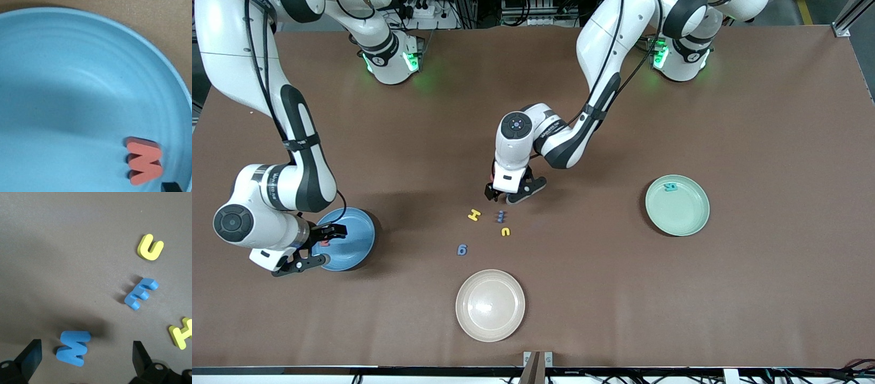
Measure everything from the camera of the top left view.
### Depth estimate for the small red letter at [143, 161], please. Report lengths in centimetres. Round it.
Estimated at 23 centimetres.

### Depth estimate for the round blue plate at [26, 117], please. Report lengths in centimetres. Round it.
Estimated at 23 centimetres.

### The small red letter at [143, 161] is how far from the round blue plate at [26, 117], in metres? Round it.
Around 0.09 metres.

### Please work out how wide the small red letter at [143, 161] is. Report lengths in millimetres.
23 millimetres

